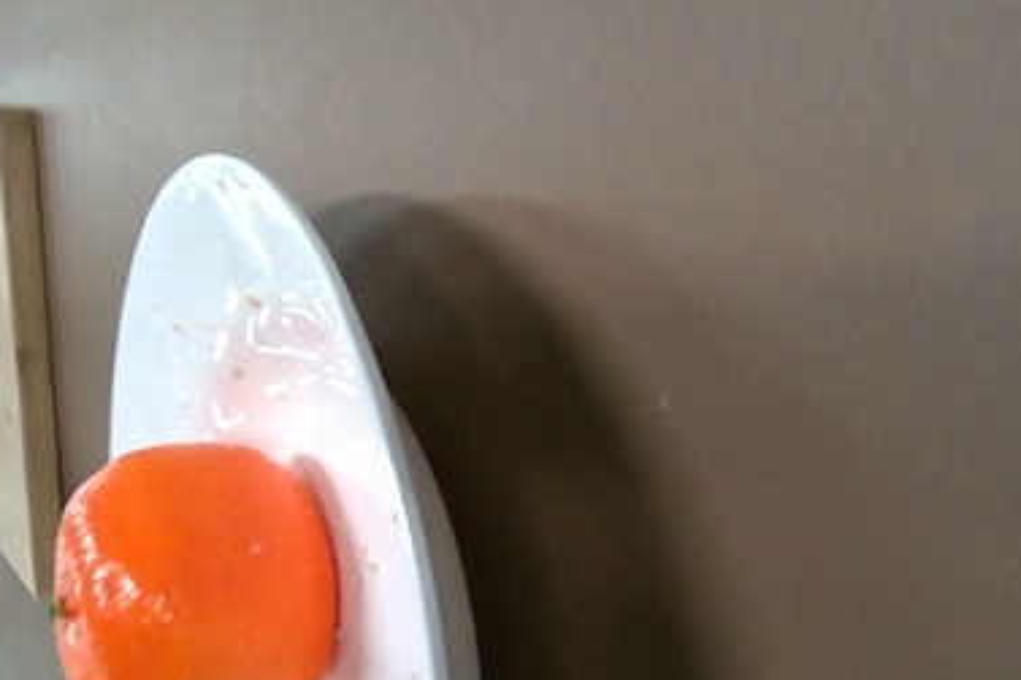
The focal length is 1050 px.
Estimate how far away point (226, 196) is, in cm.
21.0
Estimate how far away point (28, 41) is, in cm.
45.1
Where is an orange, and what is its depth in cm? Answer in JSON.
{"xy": [199, 583], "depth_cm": 21.2}
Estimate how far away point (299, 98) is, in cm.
25.3
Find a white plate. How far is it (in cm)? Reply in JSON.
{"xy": [239, 334], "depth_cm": 23.9}
